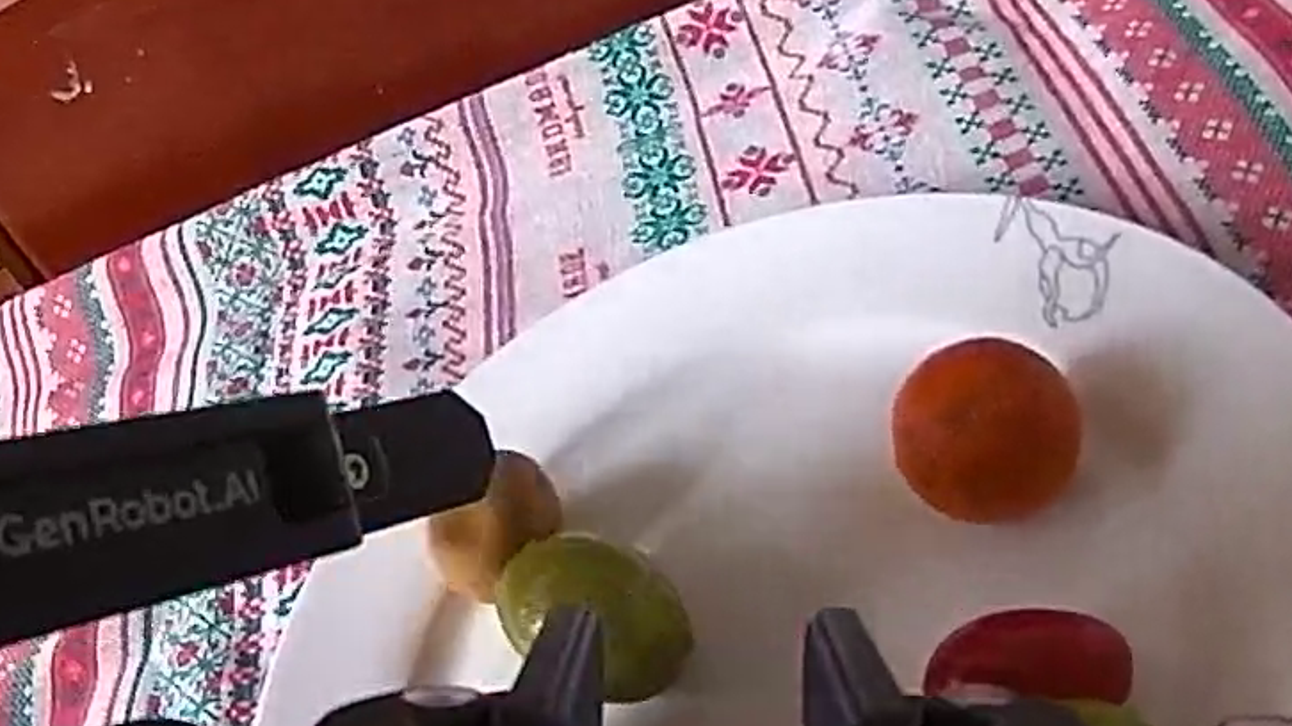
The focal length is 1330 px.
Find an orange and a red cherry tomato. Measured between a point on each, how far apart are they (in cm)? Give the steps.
Orange: pixel (988, 419), depth ≈ 20.9 cm
Red cherry tomato: pixel (1027, 652), depth ≈ 18.3 cm
Difference in the image plane ≈ 3.2 cm
Depth difference = 20.9 - 18.3 = 2.6 cm
Straight-line distance = √(difference in the image plane² + depth difference²) = √(3.2² + 2.6²) = 4.1 cm
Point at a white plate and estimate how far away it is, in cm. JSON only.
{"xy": [702, 410], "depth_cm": 26.7}
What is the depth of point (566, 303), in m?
0.292
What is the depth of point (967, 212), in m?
0.265
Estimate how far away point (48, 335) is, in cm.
38.2
